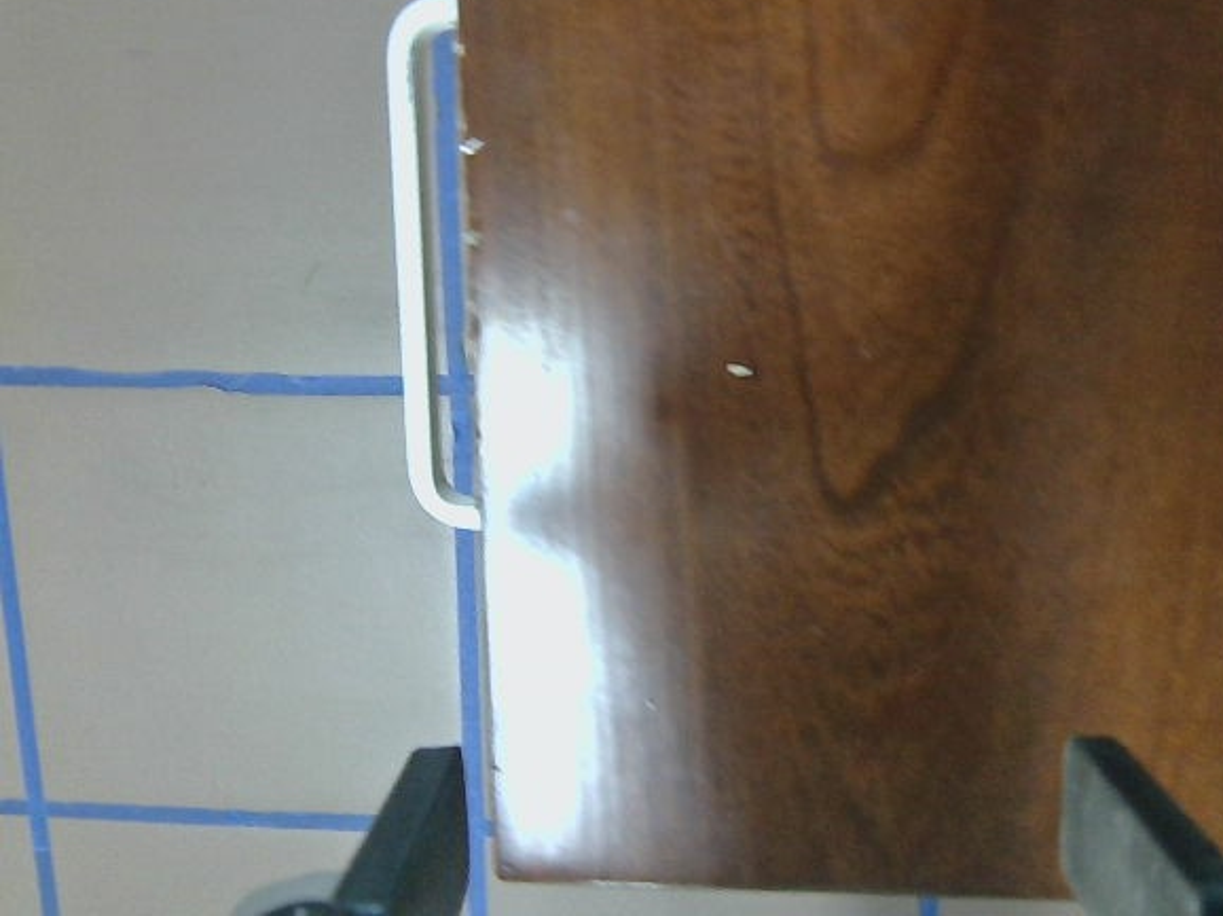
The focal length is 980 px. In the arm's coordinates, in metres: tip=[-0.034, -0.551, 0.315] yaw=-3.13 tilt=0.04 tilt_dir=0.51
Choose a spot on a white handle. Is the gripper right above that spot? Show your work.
White handle: pixel (430, 15)
Where the gripper would land: (745, 569)
Error right in the image ≈ -0.092 m
Error up in the image ≈ 0.161 m
Image right, in the arm's axes = (cos(yaw), sin(yaw)) = (cos(-3.13), sin(-3.13)) = (-1.000, -0.012)
Image up, in the arm's axes = (-sin(yaw), cos(yaw)) = (0.012, -1.000)
Move = error right · image right + error up · image up = -0.092 · (-1.000, -0.012) + 0.161 · (0.012, -1.000) = (0.094, -0.160) m
Target = tip + move = (-0.034, -0.551) + (0.094, -0.160) = (0.060, -0.711) m
Distance to move = √(0.094² + (-0.160)²) = 0.186 m
Lined up (within 0.02 m)? 0.186 ≥ 0.02, so no
